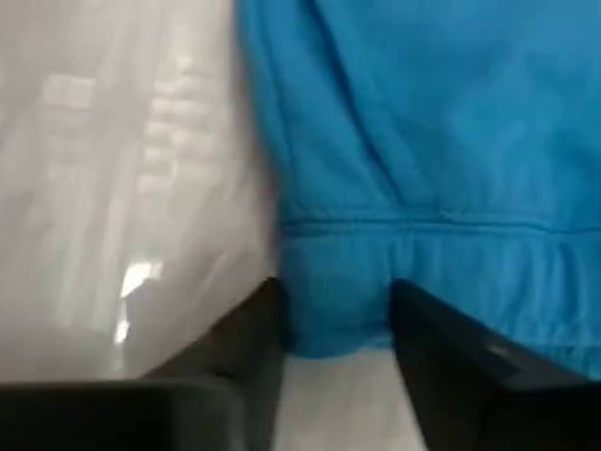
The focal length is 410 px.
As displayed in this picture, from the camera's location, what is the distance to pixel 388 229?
0.117 metres

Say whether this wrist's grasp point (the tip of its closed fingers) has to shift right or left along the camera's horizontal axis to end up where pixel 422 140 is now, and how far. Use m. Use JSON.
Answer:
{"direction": "right", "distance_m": 0.027}

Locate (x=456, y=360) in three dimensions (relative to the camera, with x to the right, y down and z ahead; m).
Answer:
(0.026, 0.023, 0.068)

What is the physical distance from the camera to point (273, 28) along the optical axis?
0.119 meters

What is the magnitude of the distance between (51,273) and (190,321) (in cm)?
3.5

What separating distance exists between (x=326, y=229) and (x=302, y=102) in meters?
0.038

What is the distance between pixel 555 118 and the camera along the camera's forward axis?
0.462 ft

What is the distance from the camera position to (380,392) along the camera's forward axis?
11.4 centimetres

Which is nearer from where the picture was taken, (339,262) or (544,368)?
(544,368)

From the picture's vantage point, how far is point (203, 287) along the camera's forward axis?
0.343ft

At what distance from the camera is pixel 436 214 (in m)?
0.122

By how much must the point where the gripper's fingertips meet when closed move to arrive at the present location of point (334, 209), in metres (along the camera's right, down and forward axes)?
(0.000, -0.025, 0.005)

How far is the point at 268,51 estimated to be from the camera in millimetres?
119

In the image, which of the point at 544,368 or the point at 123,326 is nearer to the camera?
the point at 544,368

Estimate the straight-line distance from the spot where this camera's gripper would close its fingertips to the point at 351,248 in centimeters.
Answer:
1.5

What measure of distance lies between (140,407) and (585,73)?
174 mm

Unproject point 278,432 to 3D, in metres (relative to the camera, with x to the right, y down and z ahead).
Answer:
(-0.006, 0.054, 0.105)

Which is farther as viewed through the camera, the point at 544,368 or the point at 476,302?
the point at 476,302

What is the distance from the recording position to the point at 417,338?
3.34 inches

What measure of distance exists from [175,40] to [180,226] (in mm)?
51

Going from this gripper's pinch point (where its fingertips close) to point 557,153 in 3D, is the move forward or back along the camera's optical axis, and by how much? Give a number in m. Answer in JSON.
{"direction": "forward", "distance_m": 0.031}

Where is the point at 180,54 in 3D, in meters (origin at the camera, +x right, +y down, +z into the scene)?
(-0.033, -0.047, 0.111)

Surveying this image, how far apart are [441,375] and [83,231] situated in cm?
8.7

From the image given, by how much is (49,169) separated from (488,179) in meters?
0.123

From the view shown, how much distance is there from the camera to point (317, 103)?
0.119m
